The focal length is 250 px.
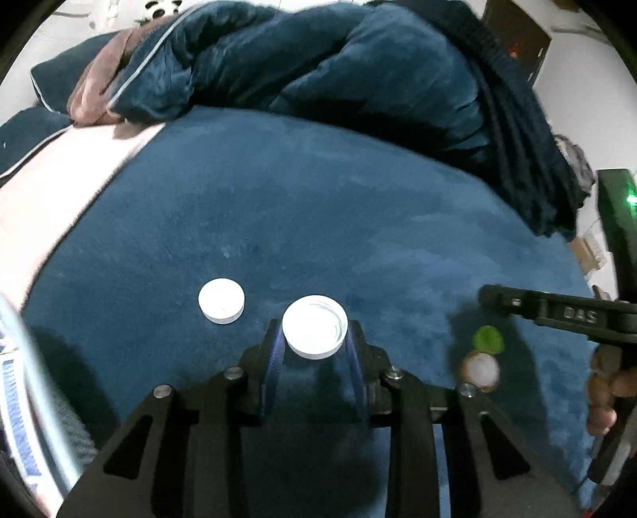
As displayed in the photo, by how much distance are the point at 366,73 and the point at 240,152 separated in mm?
279

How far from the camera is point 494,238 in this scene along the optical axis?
312 mm

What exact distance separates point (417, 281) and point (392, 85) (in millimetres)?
369

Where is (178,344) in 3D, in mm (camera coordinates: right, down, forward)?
(-93, 52, 139)

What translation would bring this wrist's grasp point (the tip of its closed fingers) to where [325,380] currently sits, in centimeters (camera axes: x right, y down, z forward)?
(0.6, 3.9, 1.6)

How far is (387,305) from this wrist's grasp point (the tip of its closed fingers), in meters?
0.087

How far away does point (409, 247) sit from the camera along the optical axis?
24.8 cm

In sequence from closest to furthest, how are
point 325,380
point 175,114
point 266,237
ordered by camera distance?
point 325,380
point 266,237
point 175,114

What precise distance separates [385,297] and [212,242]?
0.517 ft

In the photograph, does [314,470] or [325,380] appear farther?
[325,380]

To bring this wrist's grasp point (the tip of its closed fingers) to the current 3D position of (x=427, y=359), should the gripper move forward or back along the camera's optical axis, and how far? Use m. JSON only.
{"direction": "forward", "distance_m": 0.039}

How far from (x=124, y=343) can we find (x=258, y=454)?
0.116 meters

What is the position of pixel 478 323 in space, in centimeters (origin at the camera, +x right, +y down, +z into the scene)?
(16.1, 5.7, 20.1)

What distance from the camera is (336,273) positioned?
0.207m

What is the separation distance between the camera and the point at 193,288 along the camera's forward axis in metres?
0.169

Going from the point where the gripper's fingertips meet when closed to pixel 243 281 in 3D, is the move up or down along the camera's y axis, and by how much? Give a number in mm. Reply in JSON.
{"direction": "up", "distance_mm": 22}

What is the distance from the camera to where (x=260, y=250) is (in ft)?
0.680

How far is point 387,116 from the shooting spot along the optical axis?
1.285ft

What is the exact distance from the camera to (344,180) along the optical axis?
1.006 ft

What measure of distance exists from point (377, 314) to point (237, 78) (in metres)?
0.512

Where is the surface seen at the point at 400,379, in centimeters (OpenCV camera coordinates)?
(2.8, 3.8, 7.2)

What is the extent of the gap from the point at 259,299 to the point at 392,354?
0.107m

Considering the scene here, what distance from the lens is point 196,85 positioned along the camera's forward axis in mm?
373

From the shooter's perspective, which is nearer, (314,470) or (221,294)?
(314,470)

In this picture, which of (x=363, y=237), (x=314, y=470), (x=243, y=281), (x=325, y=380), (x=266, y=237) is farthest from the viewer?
(x=363, y=237)

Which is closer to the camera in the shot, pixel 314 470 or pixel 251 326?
pixel 314 470

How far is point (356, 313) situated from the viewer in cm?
18.5
